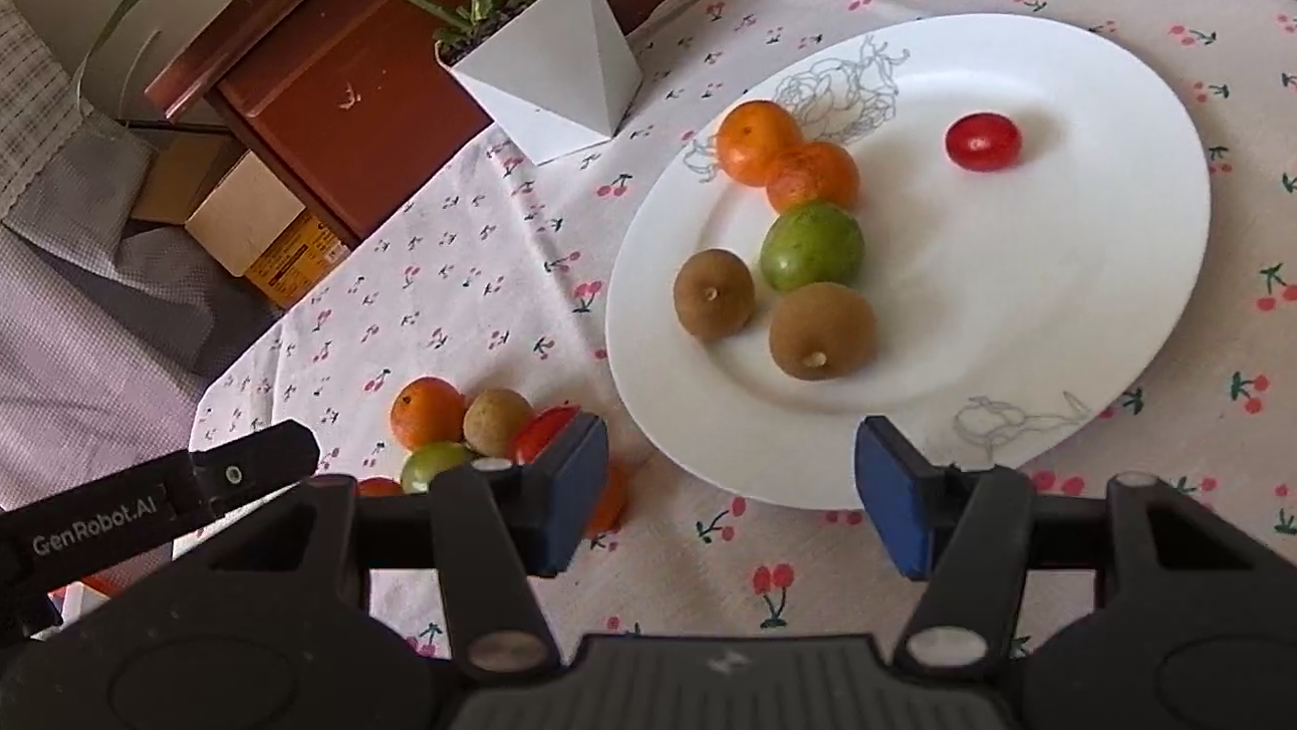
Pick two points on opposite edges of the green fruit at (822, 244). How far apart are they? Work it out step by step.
Real span ~ 3.2 cm
Endpoints: (758, 255), (863, 238)
Apparent span = sqrt((863 - 758)**2 + (255 - 238)**2) = 106 px
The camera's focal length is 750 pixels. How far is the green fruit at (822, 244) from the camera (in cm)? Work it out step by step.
Depth = focal length * real span / apparent span = 750 * 3.2 / 106 = 22.6 cm
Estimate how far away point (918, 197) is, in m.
0.246
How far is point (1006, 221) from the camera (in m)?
0.221
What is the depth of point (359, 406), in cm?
33.0
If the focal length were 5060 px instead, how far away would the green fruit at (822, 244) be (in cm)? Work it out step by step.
Depth = focal length * real span / apparent span = 5060 * 3.2 / 106 = 152.8 cm
